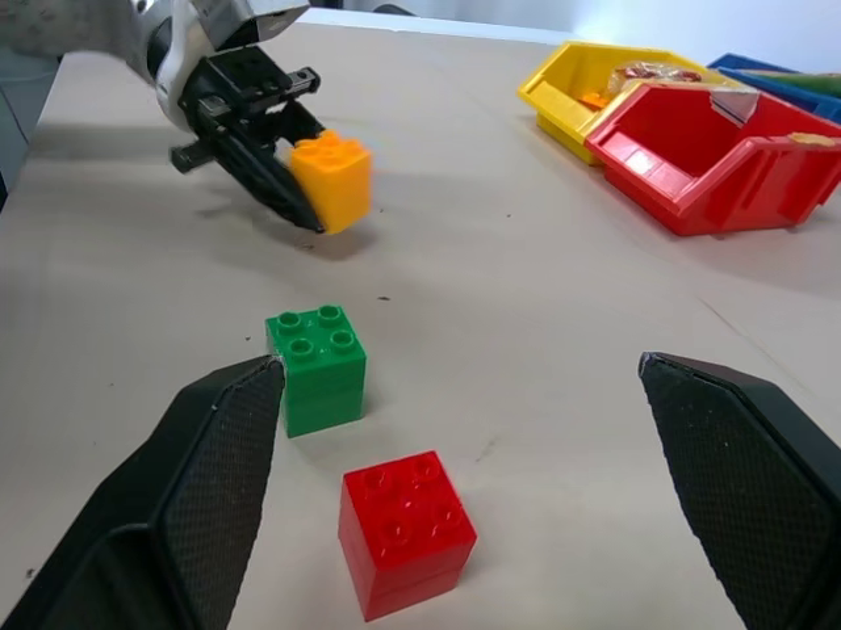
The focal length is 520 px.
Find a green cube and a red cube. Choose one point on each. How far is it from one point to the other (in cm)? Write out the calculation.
Green cube: at (319, 348), depth ~ 19.0 cm
Red cube: at (408, 534), depth ~ 14.2 cm
Difference in the image plane ~ 5.8 cm
Depth difference = 19.0 - 14.2 = 4.8 cm
Total distance = sqrt(difference in the image plane**2 + depth difference**2) = sqrt(5.8**2 + 4.8**2) = 7.5 cm
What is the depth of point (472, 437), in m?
0.213
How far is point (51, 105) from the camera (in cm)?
38.2
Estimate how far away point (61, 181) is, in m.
0.306
